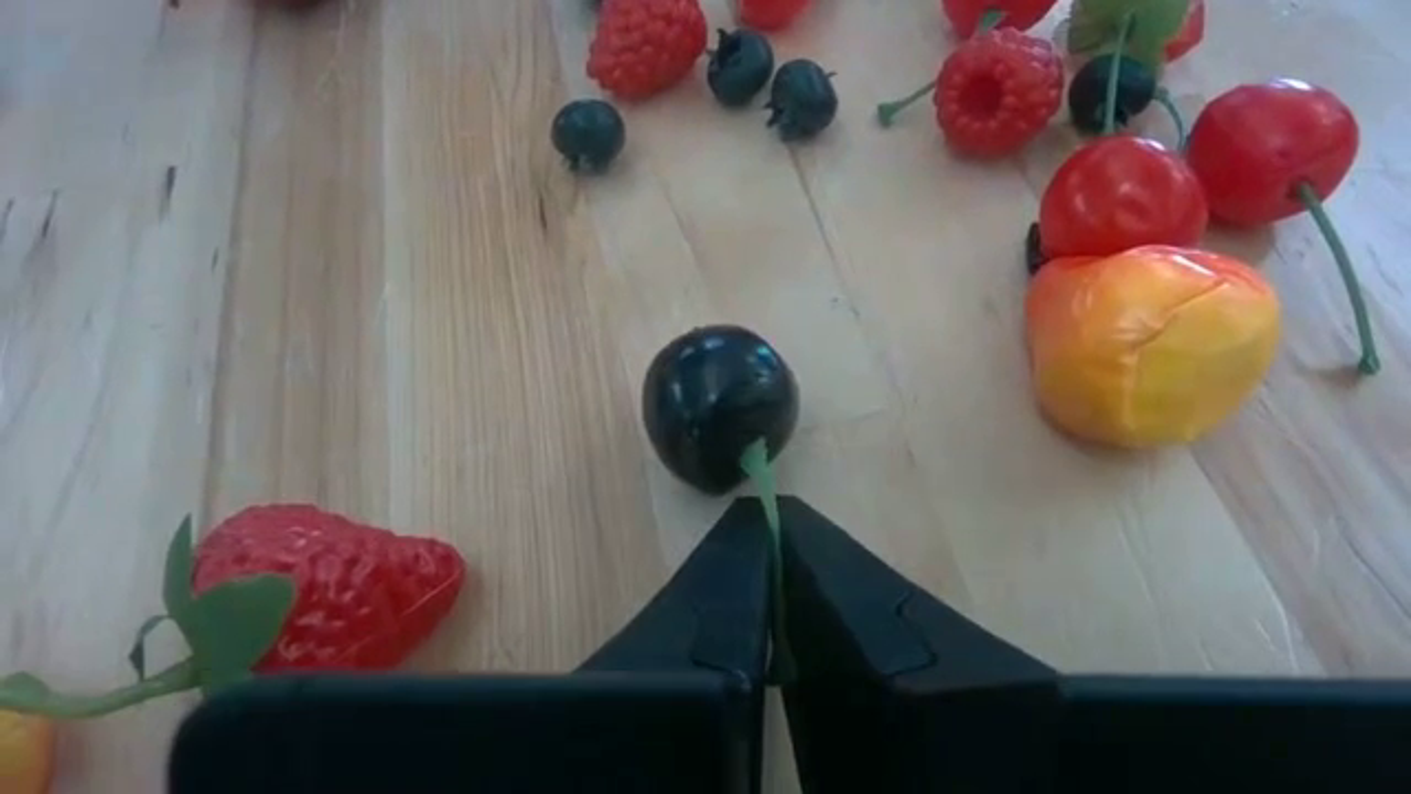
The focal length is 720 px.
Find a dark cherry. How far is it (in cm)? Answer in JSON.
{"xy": [722, 406], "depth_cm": 10.4}
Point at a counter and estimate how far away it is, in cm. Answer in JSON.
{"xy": [397, 331], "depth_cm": 13.6}
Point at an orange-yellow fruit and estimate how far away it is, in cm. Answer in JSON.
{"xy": [1147, 338], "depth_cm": 9.6}
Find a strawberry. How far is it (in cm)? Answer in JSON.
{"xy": [331, 585], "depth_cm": 8.9}
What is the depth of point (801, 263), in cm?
13.7
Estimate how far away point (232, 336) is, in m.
0.139
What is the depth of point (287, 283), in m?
0.144
